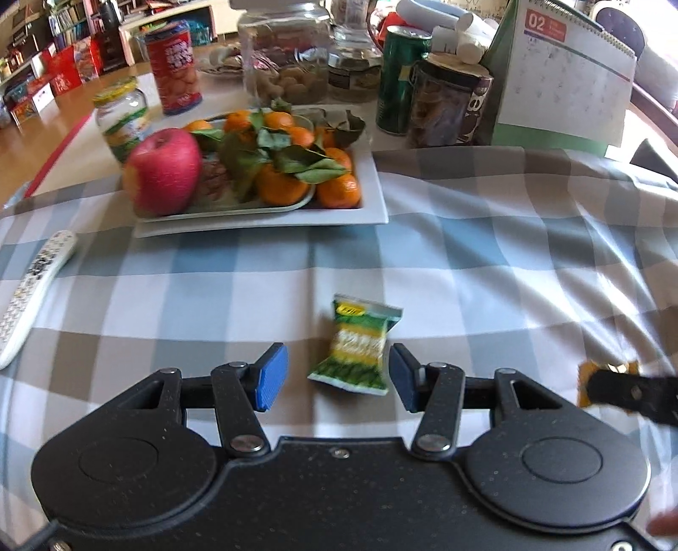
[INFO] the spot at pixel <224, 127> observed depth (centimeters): 28.9
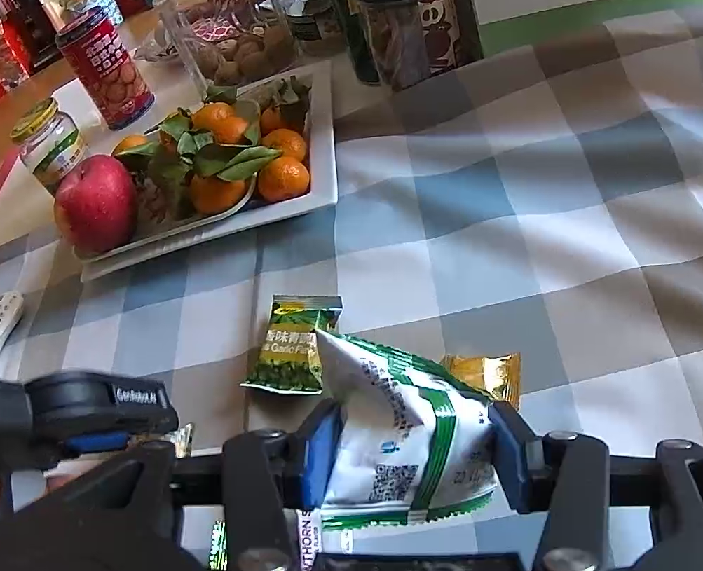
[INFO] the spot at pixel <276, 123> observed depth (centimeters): 43.3
